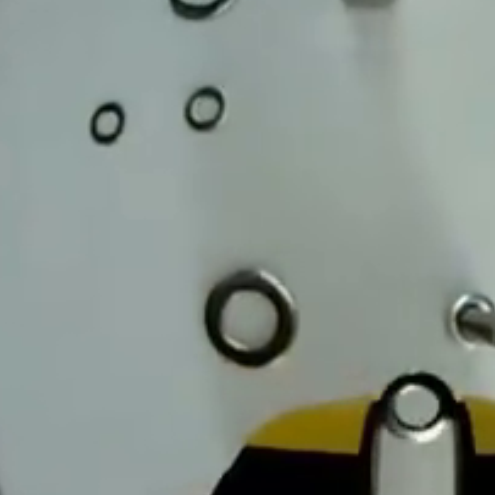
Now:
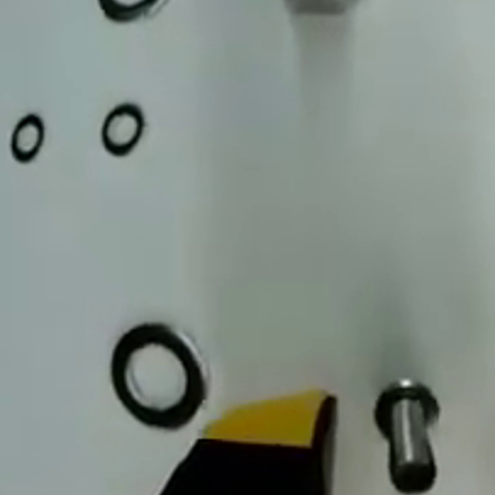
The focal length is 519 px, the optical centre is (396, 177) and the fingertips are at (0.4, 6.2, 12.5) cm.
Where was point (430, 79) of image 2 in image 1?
[466, 60]
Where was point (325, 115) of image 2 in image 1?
[383, 91]
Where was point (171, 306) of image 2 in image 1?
[259, 257]
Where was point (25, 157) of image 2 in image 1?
[106, 140]
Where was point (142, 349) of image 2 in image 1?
[235, 295]
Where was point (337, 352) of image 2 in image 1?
[405, 311]
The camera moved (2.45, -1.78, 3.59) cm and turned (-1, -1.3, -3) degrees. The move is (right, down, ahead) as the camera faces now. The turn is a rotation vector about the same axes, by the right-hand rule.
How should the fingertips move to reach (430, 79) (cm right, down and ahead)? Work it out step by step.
Match in image 1: (466, 60)
Lens distortion: small
With the camera's turn undone = (466, 60) rotated by (1, 1.3, 3) degrees = (485, 54)
Disparity in x = 485 - 430 = 55 px
Pixels from centre = 485 - 396 = 89 px
Depth = (focal length * move right - pixels from centre * move ahead) / disparity = (519 * 2.45 - 89 * 3.59) / 55 = (1271.55 - 319.51) / 55 = 952.04 / 55 = 17.3 cm
Right of the camera = (x - centre x) * depth / focal length = (430 - 396) * 17.3 / 519 = 1.1 cm
Down from the camera = (y - centre y) * depth / focal length = (79 - 177) * 17.3 / 519 = -3.3 cm
Offset = (right, down, depth) - fingertips = (1.1, -3.3, 17.3) - (0.4, 6.2, 12.5) = (0.7, -9.5, 4.8) cm
If I closed now, would that point be between the fingertips? no
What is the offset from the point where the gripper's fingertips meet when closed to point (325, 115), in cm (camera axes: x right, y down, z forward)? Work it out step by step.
Match in image 1: (383, 91)
Lens distortion: small
With the camera's turn undone = (383, 91) rotated by (1, 1.3, 3) degrees = (400, 81)
Disparity in x = 400 - 325 = 75 px
Pixels from centre = 400 - 396 = 4 px
Depth = (focal length * move right - pixels from centre * move ahead) / disparity = (519 * 2.45 - 4 * 3.59) / 75 = (1271.55 - 14.36) / 75 = 1257.19 / 75 = 16.8 cm
Right of the camera = (x - centre x) * depth / focal length = (325 - 396) * 16.8 / 519 = -2.3 cm
Down from the camera = (y - centre y) * depth / focal length = (115 - 177) * 16.8 / 519 = -2.0 cm
Offset = (right, down, depth) - fingertips = (-2.3, -2.0, 16.8) - (0.4, 6.2, 12.5) = (-2.7, -8.2, 4.3) cm
If I closed now, would that point be between the fingertips? no
